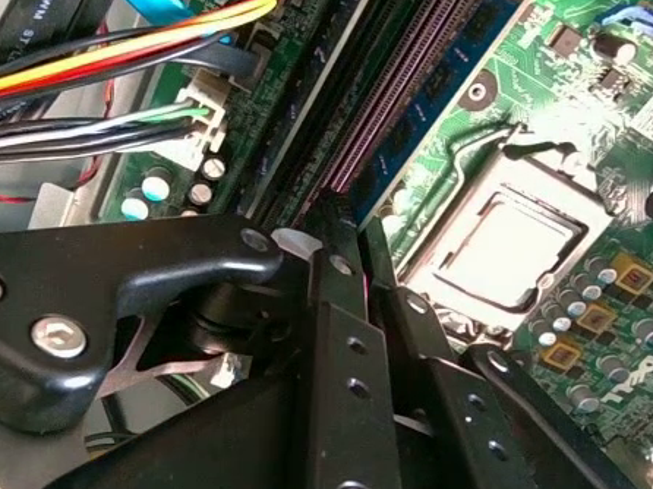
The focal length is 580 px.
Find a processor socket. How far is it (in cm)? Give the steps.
Location: (511, 236)
Edges: (452, 308), (562, 174)
Size in pixels = √((562 − 452)² + (308 − 174)²) = 173 px
Physical size ≈ 5.4 cm
Distance = focal length × physical size / size in pixels = 580 × 5.4 / 173 = 18.1 cm
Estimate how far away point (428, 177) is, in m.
0.175
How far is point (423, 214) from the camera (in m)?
0.181
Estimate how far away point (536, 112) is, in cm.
16.5
